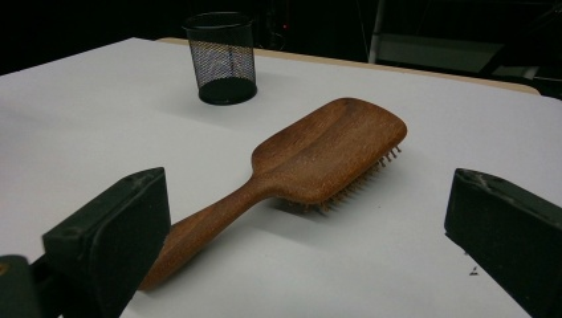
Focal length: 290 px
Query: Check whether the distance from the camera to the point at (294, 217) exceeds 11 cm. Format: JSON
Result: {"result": true}
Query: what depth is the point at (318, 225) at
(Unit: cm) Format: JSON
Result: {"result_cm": 21.7}
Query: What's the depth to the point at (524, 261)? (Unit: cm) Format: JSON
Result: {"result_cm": 6.7}
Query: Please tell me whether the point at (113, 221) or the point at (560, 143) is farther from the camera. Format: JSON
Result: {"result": "point at (560, 143)"}
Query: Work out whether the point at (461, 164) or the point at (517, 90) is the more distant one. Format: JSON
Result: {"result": "point at (517, 90)"}
